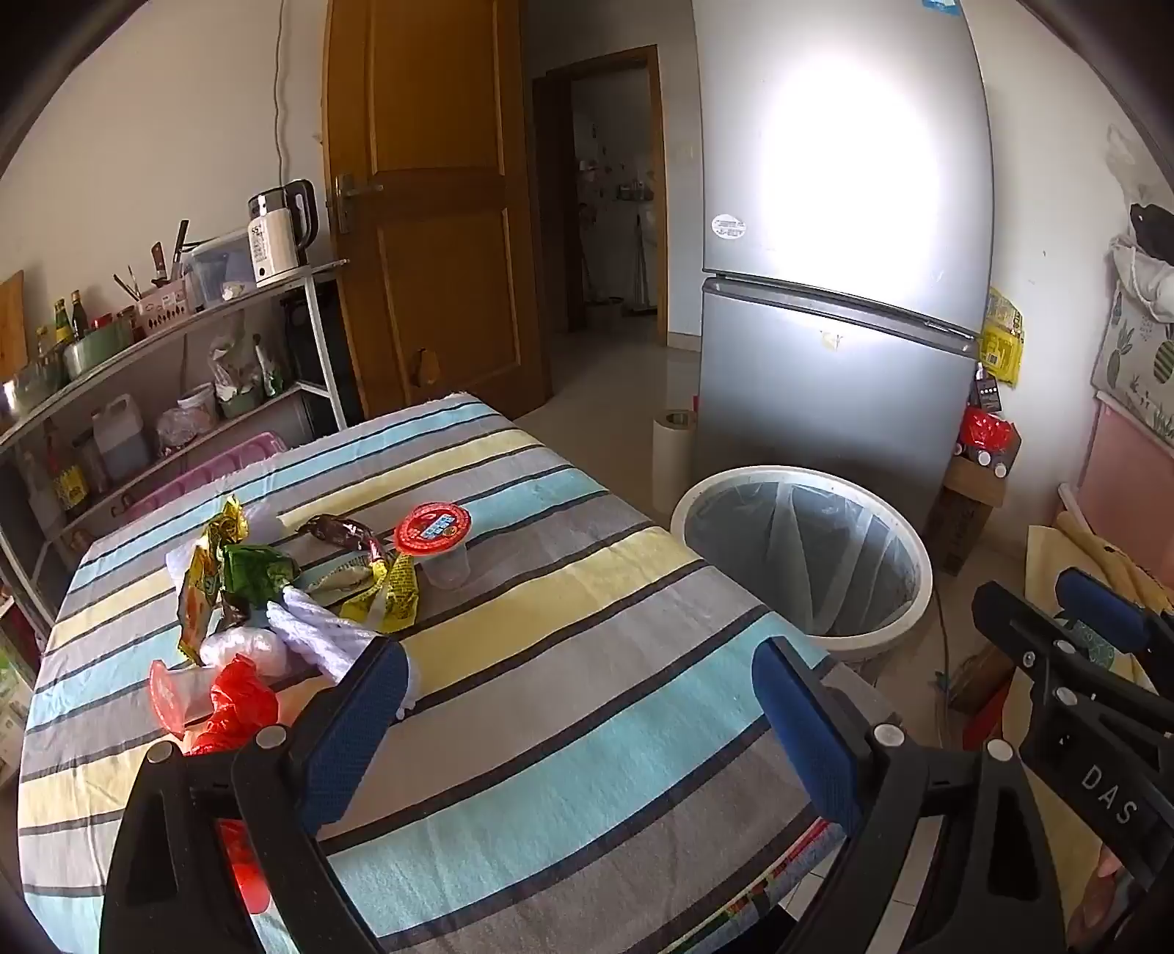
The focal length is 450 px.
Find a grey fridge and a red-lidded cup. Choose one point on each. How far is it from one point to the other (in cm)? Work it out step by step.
Grey fridge: at (808, 349), depth ≈ 61.8 cm
Red-lidded cup: at (434, 531), depth ≈ 24.9 cm
Difference across the image ≈ 52.1 cm
Depth difference = 61.8 - 24.9 = 36.9 cm
Total distance = √(difference across the image² + depth difference²) = √(52.1² + 36.9²) = 63.8 cm
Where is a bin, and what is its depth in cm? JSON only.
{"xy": [808, 541], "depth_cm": 45.8}
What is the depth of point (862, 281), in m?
0.509
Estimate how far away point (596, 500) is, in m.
0.338
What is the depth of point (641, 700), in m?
0.197
